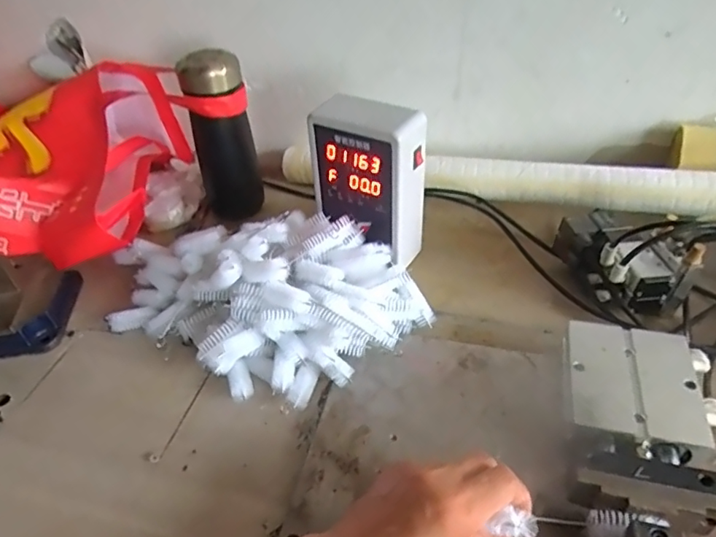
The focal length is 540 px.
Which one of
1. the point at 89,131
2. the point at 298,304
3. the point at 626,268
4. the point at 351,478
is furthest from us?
the point at 89,131

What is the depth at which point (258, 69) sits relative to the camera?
740 mm

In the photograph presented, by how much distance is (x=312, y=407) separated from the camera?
487 millimetres

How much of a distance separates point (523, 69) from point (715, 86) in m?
0.212

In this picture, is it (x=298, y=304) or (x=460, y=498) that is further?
(x=298, y=304)

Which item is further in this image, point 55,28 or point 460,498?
point 55,28

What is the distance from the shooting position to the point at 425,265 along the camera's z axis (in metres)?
0.646

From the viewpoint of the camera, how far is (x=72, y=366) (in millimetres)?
547

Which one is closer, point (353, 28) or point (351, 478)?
point (351, 478)

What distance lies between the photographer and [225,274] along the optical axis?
0.489m

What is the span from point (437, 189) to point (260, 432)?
0.372m

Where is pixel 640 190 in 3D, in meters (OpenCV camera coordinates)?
(0.319, -0.088, 0.608)

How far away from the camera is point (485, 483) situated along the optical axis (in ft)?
1.113

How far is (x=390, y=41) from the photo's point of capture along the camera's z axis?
26.79 inches

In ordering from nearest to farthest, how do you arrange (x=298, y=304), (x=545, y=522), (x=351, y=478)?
1. (x=545, y=522)
2. (x=351, y=478)
3. (x=298, y=304)

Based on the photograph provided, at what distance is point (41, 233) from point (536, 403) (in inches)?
23.15

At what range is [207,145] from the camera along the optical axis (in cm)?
68.1

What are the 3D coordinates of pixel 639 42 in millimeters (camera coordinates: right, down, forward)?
(317, -254, 607)

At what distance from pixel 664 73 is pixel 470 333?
0.377 meters

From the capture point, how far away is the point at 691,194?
588mm

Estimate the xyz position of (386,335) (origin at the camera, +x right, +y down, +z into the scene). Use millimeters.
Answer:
(26, 62, 493)

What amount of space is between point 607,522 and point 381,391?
0.662ft

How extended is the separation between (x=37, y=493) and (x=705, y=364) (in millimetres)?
569
